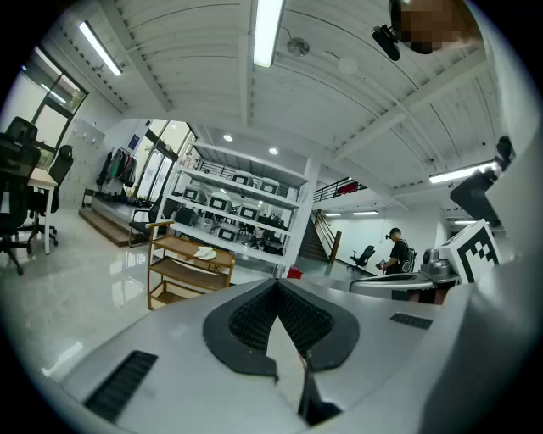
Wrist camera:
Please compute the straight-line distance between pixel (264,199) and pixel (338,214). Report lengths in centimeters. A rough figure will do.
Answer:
525cm.
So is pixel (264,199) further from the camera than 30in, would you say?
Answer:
Yes.
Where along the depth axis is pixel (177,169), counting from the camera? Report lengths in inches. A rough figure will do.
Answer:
58in.
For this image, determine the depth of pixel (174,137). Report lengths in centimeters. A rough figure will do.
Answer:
445cm.
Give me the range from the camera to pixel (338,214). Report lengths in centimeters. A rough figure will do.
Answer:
610cm.
